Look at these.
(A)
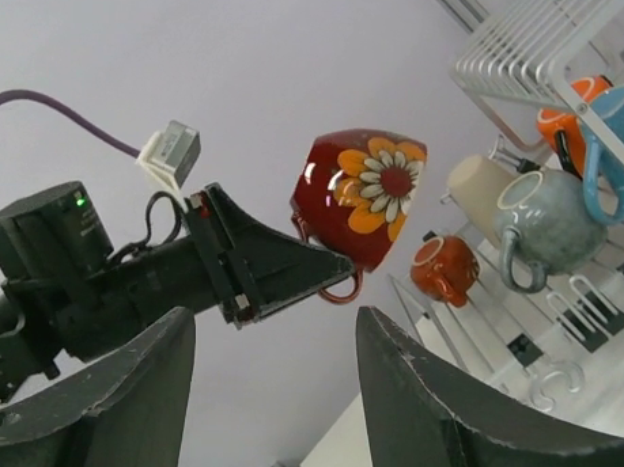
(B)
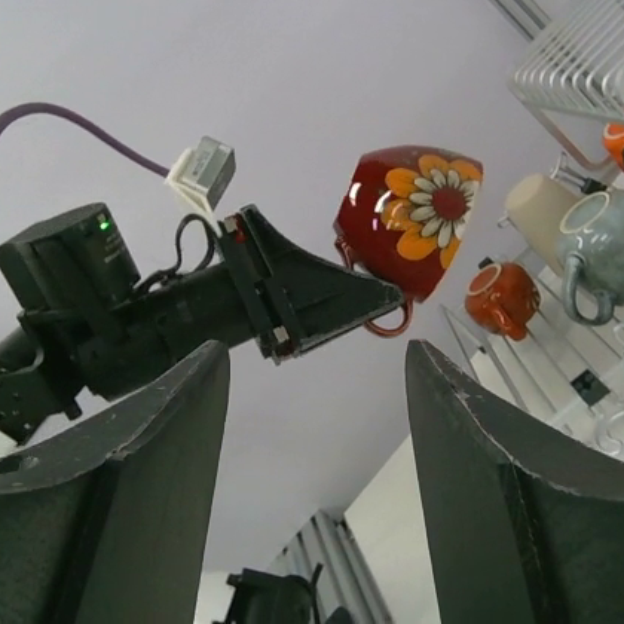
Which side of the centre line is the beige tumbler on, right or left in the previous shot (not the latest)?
right
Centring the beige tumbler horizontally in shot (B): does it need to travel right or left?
left
